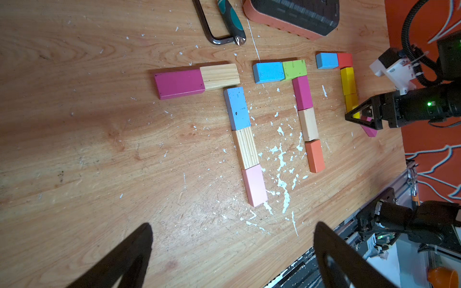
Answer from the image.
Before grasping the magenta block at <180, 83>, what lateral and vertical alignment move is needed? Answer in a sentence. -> The offset is 2.7 in to the left and 2.1 in up.
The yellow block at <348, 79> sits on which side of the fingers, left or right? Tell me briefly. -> From what I can see, right.
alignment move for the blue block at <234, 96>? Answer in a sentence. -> Adjust 0.1 in to the right and 1.2 in up.
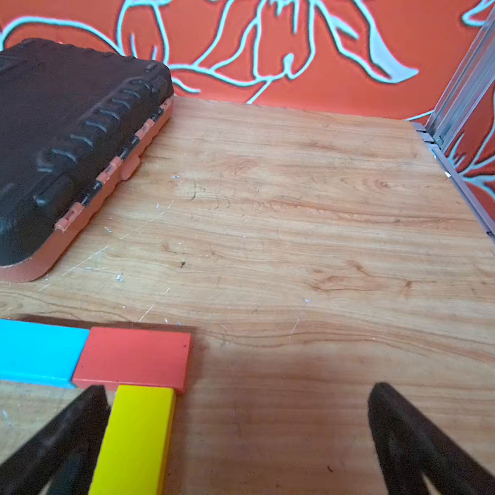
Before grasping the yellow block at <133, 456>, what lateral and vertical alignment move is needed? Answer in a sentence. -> The offset is 2.0 in to the left and 2.2 in down.
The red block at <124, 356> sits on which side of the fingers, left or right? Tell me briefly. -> From what I can see, left.
